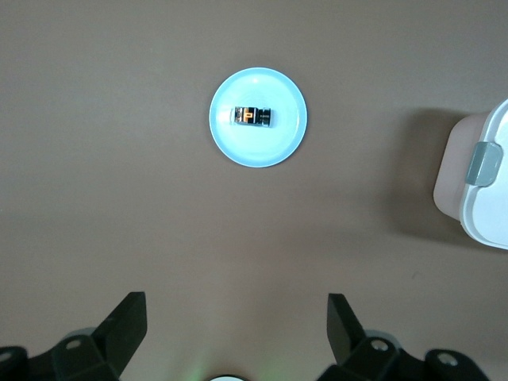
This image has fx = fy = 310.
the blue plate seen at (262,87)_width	18.5 centimeters.
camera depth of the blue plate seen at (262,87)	58.4 centimeters.
